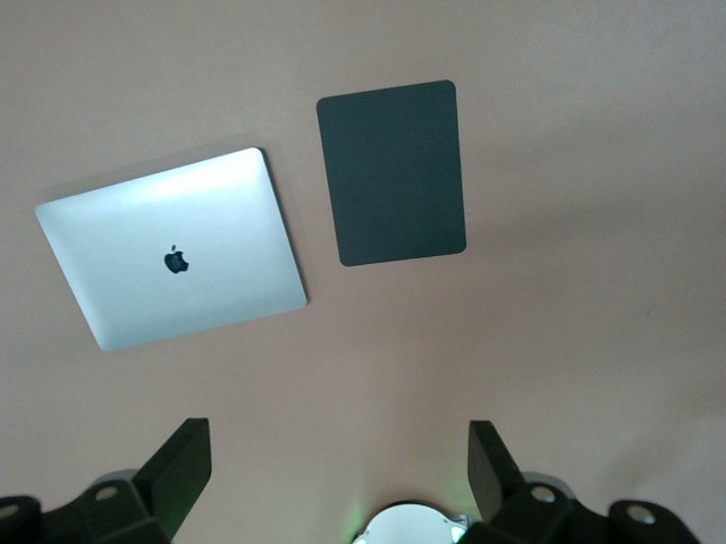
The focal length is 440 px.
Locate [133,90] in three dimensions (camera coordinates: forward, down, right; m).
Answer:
(0.516, -0.222, -0.276)

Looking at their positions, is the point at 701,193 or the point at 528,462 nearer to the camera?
the point at 701,193

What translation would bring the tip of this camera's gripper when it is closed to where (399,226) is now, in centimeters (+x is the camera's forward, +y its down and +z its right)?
(39.5, -12.7, 5.3)

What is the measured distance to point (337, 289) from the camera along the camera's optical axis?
0.589m

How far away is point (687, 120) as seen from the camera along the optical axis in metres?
0.517

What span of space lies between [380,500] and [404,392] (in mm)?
202

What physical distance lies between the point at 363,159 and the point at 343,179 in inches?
1.39

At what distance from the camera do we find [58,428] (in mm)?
664

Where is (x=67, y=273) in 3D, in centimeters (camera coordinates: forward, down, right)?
(58.1, -0.4, -39.9)

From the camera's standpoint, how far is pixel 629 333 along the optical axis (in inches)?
23.69

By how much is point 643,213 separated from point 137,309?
674 millimetres

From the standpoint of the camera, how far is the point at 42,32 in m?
0.500

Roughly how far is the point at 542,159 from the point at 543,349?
0.259 meters

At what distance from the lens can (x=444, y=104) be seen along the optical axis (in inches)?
20.24

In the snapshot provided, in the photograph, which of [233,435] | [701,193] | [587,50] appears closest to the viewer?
[587,50]

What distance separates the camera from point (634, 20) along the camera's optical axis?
486 millimetres

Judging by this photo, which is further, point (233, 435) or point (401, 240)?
point (233, 435)

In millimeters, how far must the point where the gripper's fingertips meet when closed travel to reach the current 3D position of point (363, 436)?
527

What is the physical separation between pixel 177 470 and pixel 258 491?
0.649 m

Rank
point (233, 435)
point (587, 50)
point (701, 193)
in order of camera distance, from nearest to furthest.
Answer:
point (587, 50), point (701, 193), point (233, 435)

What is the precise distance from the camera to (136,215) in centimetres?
55.4

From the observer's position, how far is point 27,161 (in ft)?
1.783

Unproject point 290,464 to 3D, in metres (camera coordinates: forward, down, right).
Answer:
(0.678, 0.290, -0.117)

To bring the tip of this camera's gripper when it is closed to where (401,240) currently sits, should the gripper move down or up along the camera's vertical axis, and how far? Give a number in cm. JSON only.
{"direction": "up", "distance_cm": 10.9}

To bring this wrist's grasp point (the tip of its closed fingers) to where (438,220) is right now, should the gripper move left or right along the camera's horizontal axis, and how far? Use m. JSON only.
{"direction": "right", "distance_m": 0.101}

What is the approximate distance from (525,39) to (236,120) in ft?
1.139

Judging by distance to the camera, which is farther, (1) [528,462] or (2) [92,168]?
(1) [528,462]
